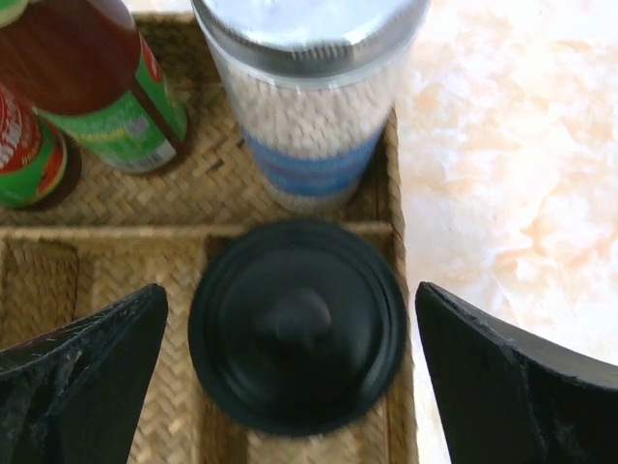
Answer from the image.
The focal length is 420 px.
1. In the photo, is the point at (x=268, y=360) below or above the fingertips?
The point at (x=268, y=360) appears below the fingertips in the photo.
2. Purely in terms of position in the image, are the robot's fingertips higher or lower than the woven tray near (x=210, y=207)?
In the image, the robot's fingertips appear lower than the woven tray near (x=210, y=207).
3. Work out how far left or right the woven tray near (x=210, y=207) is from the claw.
That's 4.8 cm left.
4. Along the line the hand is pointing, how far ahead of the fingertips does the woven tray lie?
8.3 cm more.
